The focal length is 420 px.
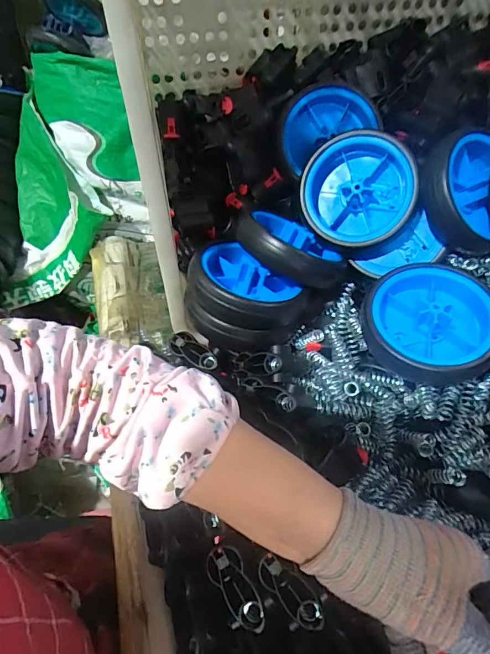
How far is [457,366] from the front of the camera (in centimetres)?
38.7

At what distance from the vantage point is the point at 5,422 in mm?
245

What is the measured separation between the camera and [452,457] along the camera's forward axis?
15.05 inches

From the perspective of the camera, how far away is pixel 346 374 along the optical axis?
440mm

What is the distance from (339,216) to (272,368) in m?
0.205

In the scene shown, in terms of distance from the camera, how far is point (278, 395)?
1.279ft

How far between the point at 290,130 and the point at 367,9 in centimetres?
22.4

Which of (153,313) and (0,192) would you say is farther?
(0,192)

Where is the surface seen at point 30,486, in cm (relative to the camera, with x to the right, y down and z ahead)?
(-46.7, 34.8, 90.8)

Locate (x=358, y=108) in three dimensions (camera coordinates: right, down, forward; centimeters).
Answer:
(14.2, -27.2, 51.9)

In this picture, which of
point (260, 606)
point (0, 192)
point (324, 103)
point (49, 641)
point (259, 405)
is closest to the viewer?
point (49, 641)

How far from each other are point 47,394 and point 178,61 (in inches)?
21.41

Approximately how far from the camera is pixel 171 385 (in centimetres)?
26.6

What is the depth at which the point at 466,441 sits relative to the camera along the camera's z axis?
0.376 meters

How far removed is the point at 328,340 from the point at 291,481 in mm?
235

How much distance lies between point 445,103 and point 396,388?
37.4cm

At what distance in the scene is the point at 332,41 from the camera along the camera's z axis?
1.949 feet

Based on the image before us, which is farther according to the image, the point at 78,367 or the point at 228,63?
the point at 228,63

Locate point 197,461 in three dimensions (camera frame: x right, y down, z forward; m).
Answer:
(-0.029, 0.082, 0.254)

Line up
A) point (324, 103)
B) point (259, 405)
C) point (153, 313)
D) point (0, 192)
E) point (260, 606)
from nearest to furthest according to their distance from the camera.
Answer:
1. point (260, 606)
2. point (259, 405)
3. point (324, 103)
4. point (153, 313)
5. point (0, 192)

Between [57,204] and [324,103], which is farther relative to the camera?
[57,204]

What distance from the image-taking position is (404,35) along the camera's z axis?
531 millimetres

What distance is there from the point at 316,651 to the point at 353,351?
0.269 m
